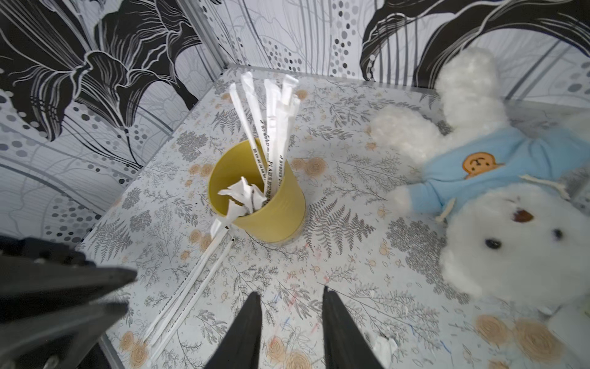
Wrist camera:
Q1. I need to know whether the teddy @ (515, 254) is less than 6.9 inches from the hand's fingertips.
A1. Nope.

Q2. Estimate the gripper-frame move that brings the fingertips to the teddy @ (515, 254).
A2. 8.8 inches right, 2.5 inches down and 3.8 inches forward.

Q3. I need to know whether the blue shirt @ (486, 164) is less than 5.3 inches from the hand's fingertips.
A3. Nope.

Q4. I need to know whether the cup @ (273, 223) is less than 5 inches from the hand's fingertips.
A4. Nope.

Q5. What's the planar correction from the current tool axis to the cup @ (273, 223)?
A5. 1.1 inches left and 3.2 inches down.

